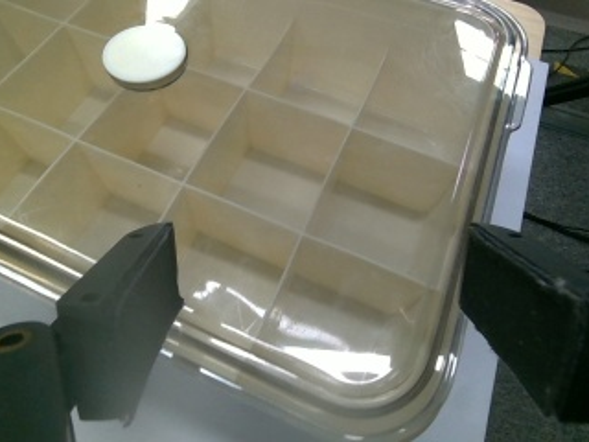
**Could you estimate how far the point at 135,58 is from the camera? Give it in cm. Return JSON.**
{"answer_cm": 16}

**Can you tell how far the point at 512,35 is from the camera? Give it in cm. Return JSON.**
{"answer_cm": 19}

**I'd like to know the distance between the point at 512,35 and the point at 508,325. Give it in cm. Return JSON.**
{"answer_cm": 16}

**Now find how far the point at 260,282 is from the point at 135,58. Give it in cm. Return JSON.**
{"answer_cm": 12}

